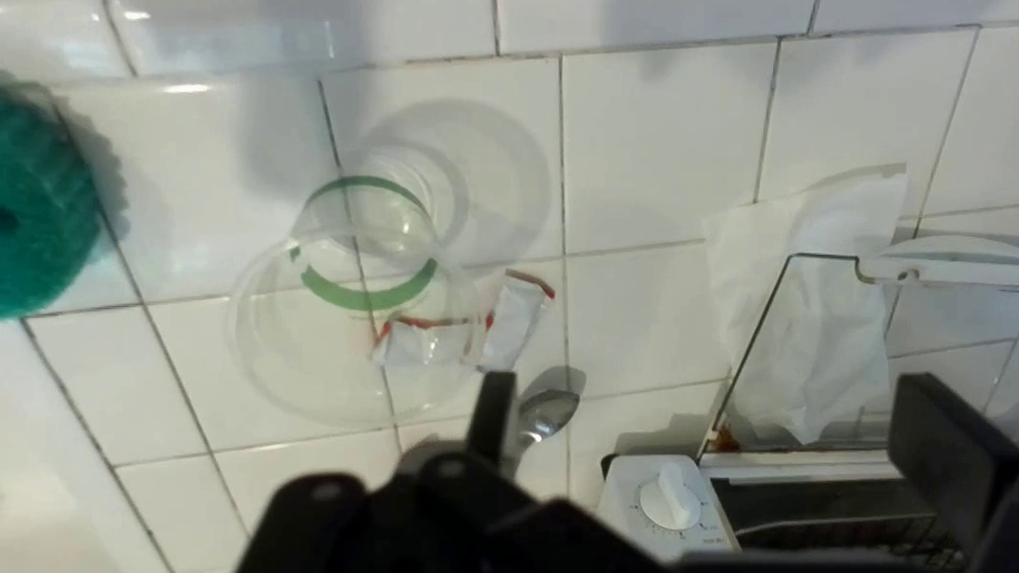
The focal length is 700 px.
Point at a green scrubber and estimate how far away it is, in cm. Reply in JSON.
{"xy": [19, 203], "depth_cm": 28.6}
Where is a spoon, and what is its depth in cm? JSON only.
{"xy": [547, 413], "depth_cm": 43.4}
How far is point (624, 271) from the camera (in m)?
0.41
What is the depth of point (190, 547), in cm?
47.0
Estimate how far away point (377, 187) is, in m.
0.35
